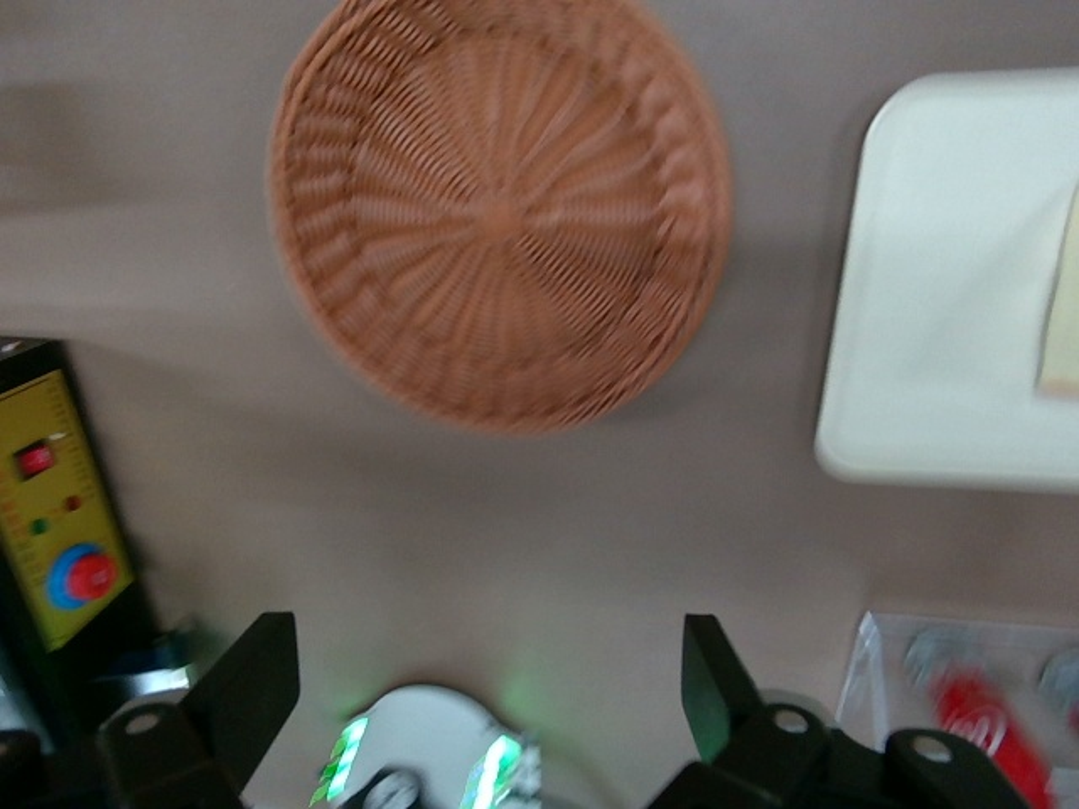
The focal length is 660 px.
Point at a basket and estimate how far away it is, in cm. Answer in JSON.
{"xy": [499, 176], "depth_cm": 43.7}
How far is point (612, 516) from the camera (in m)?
0.55
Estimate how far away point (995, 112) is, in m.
0.39
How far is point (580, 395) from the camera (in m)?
0.46
